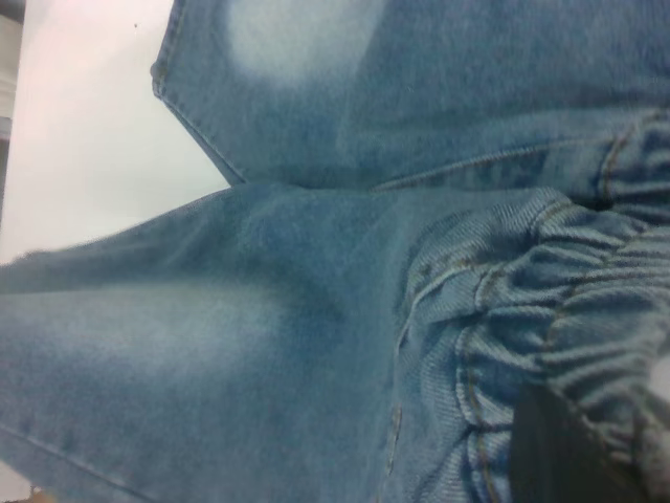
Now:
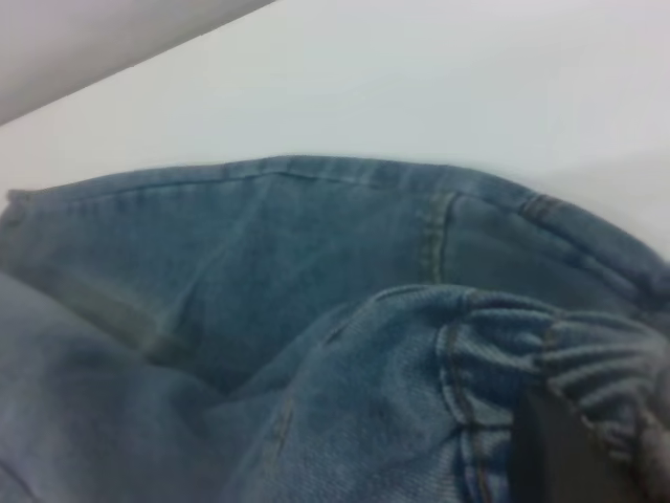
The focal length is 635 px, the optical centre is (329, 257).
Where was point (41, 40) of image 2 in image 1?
out of view
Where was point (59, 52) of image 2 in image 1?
out of view
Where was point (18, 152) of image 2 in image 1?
out of view
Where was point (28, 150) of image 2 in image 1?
out of view
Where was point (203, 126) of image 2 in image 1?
out of view
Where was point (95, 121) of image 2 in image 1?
out of view
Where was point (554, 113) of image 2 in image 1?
out of view
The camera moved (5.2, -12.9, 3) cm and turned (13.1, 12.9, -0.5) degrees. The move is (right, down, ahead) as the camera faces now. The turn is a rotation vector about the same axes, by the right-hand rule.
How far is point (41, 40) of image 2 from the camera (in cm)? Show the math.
Match in image 1: out of view, so can't triangulate
Depth ≈ 54.3 cm
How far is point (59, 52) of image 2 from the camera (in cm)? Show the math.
Match in image 1: out of view, so can't triangulate
Depth ≈ 55.4 cm
